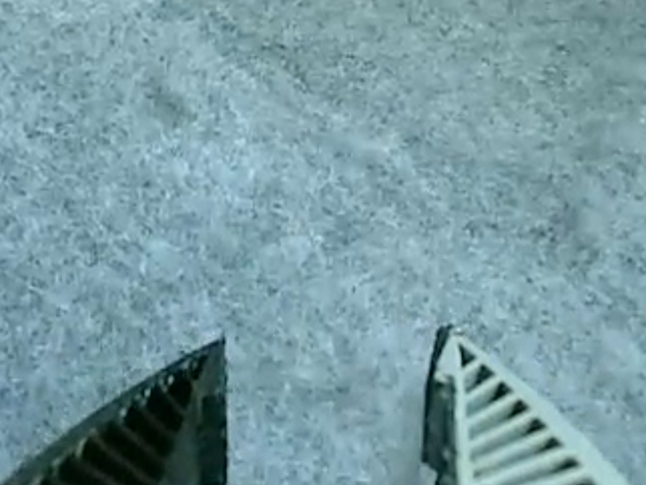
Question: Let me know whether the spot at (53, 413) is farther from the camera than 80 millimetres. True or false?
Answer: True

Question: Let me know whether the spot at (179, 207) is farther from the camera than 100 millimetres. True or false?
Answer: True

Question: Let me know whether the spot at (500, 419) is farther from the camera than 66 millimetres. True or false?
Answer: True

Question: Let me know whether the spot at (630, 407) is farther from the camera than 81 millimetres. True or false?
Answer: True

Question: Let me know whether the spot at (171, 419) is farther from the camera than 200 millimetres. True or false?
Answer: False

